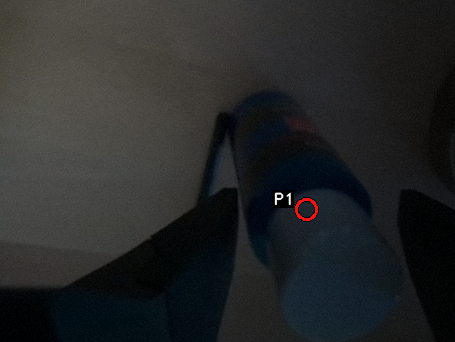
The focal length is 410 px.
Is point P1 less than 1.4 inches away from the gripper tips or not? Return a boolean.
true
